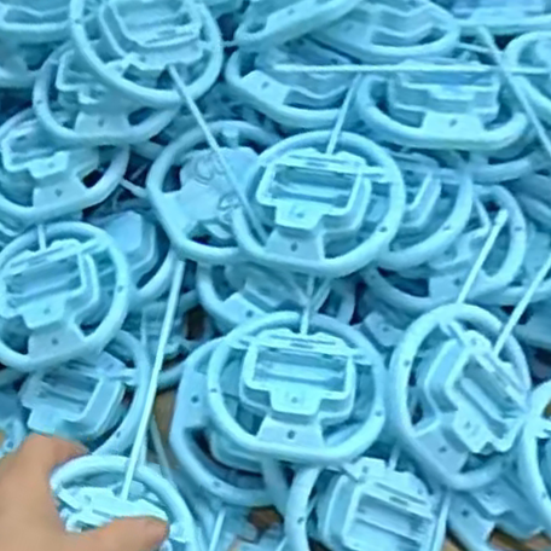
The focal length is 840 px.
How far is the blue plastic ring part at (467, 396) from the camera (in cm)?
48.3
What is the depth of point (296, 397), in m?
0.48
